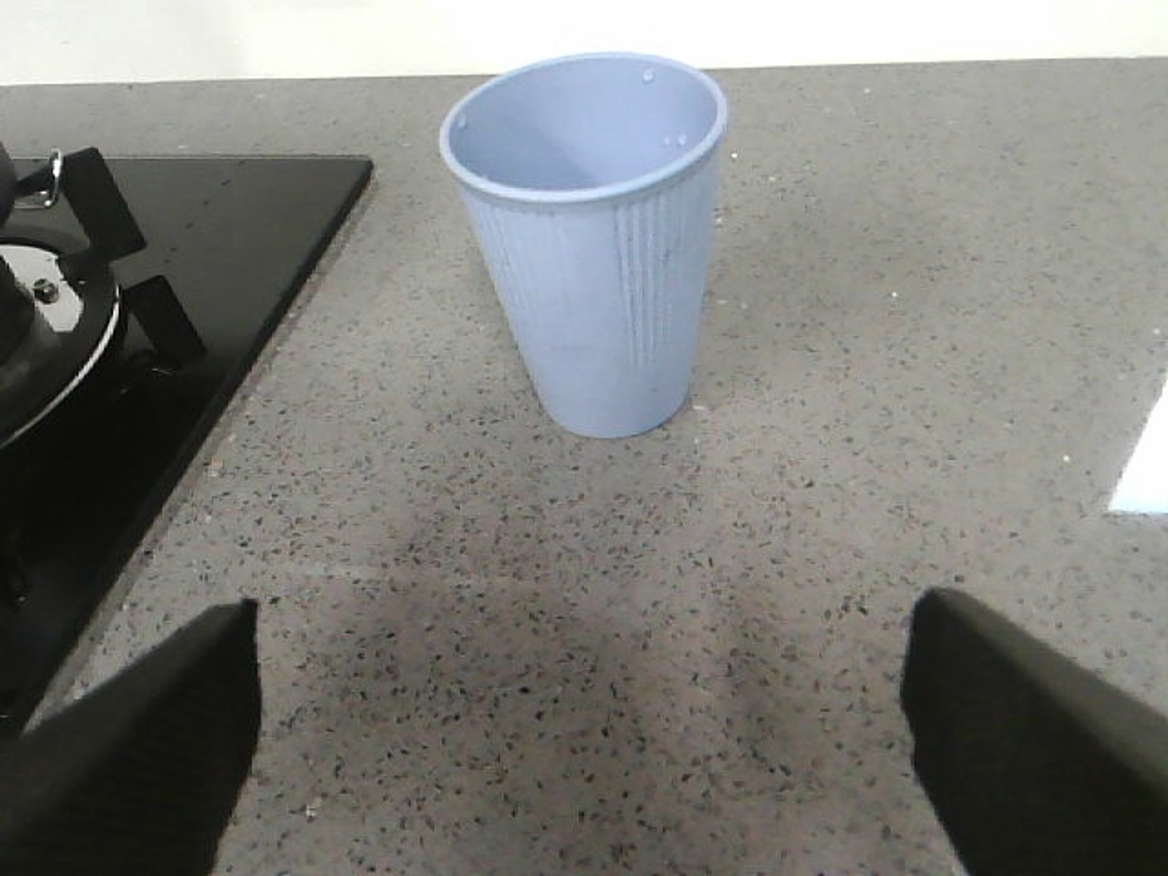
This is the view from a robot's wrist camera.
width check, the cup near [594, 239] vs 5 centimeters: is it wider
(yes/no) Yes.
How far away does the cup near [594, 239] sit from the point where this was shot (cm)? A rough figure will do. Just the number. 24
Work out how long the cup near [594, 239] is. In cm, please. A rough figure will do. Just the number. 12
